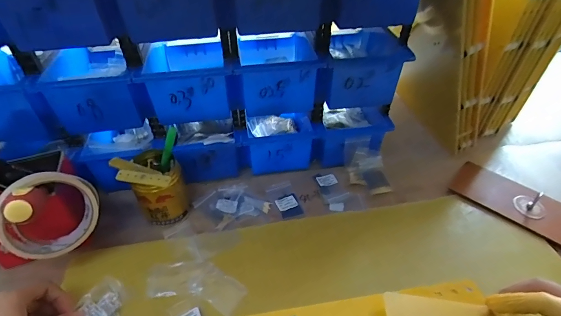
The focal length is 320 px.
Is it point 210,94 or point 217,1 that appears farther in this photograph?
point 210,94

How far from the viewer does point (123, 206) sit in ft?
1.488

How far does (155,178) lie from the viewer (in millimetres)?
374

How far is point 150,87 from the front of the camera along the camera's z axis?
15.13 inches

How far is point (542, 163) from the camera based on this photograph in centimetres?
52.3

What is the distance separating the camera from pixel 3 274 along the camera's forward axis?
0.393 metres

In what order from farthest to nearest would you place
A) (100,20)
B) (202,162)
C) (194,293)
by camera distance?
1. (202,162)
2. (194,293)
3. (100,20)

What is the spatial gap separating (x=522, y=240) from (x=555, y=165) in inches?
7.32

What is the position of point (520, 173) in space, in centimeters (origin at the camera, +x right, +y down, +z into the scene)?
(37.5, 2.5, 50.2)

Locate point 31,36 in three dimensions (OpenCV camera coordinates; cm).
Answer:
(-25.5, -12.4, 32.8)

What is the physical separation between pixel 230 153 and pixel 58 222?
0.228 metres

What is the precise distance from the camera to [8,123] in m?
0.394

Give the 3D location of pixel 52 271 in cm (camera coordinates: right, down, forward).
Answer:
(-28.5, 14.2, 40.2)

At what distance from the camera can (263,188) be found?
0.490 m

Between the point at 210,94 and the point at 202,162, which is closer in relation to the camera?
the point at 210,94

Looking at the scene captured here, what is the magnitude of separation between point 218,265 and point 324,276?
0.434 ft

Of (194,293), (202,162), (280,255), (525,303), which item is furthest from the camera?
(202,162)

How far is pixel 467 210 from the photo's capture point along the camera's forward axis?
0.462 m

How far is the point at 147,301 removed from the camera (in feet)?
1.188

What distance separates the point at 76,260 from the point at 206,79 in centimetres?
27.8

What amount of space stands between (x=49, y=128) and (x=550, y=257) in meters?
0.647

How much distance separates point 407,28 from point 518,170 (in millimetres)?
305

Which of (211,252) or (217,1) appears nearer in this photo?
(217,1)
